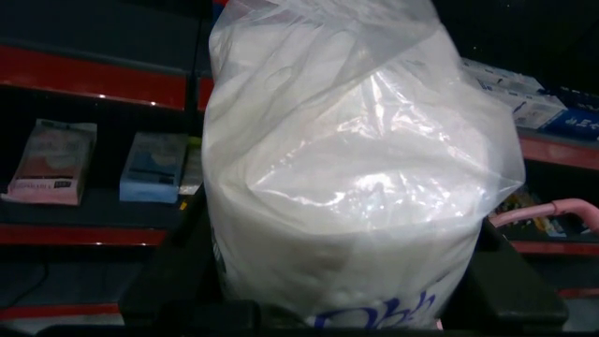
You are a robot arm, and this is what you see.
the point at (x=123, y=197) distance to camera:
0.671 metres
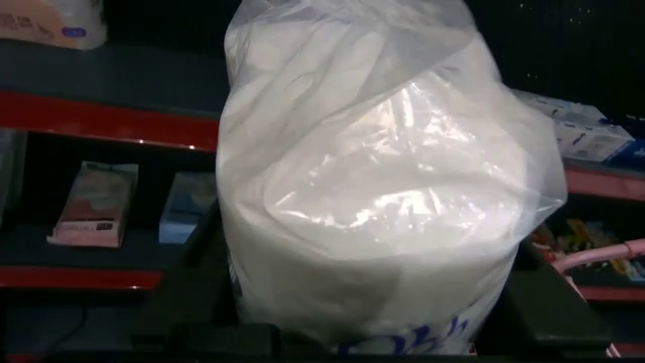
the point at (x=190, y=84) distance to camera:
0.418 metres
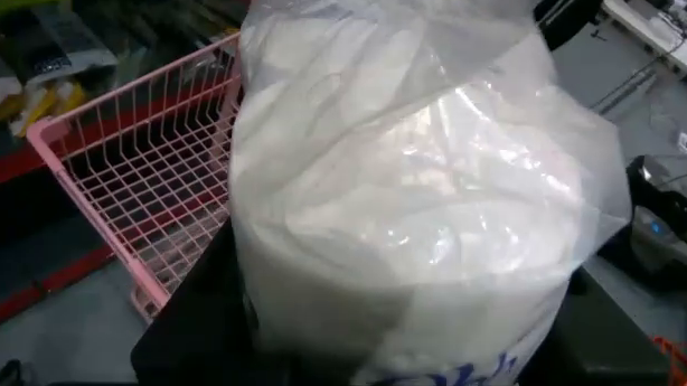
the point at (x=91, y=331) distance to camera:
0.982 metres
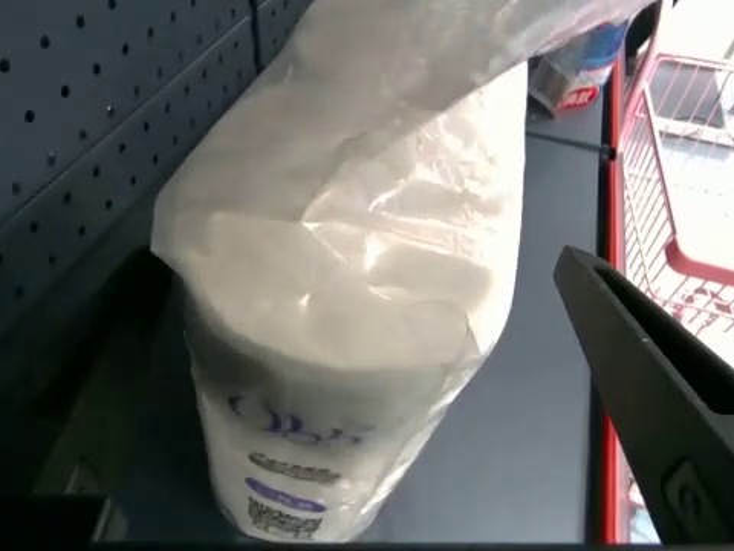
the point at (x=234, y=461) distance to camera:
0.134 metres
